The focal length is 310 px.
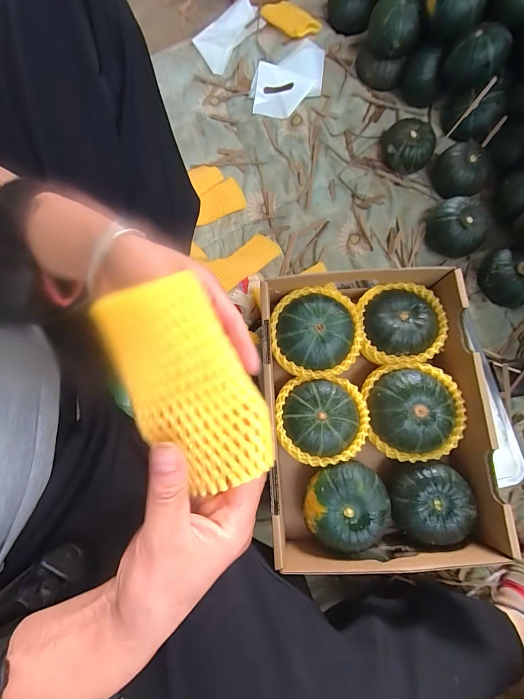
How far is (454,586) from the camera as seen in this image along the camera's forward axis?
1.468 feet

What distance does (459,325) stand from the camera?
15.71 inches

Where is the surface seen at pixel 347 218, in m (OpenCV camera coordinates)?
(0.161, -0.247, 0.592)

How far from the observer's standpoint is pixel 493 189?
23.56 inches

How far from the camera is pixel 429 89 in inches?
23.93

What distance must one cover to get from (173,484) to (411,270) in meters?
0.382

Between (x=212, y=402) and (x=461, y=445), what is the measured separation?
1.126ft

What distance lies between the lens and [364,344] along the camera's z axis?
429mm

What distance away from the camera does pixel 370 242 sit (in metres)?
0.589

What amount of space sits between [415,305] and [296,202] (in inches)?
12.89

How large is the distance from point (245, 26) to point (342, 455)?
0.907 m

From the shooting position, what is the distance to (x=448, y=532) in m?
0.360

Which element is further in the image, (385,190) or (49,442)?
(385,190)

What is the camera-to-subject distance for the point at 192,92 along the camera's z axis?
64.8 centimetres

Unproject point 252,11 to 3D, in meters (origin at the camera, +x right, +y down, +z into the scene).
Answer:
(-0.021, -0.737, 0.684)

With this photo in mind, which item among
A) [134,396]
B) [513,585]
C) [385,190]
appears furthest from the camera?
[385,190]

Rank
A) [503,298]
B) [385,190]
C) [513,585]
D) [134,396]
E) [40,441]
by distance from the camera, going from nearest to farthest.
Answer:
[134,396], [40,441], [513,585], [503,298], [385,190]

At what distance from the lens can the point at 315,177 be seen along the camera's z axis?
24.43 inches

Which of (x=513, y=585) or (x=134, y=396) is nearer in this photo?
(x=134, y=396)

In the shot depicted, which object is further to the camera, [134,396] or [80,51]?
[80,51]

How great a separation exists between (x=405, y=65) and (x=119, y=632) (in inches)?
36.54

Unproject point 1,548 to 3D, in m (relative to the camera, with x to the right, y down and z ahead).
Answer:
(-0.208, 0.158, 0.250)

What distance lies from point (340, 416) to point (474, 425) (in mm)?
161
